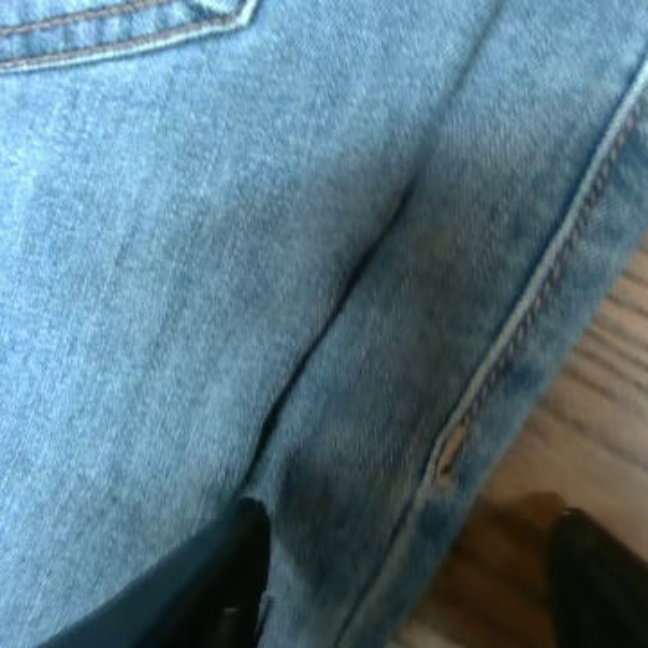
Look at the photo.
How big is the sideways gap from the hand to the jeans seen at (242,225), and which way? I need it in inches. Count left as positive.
1.2
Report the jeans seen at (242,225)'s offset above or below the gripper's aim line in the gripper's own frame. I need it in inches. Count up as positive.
1.6
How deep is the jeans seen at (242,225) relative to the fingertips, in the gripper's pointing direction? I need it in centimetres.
3.5
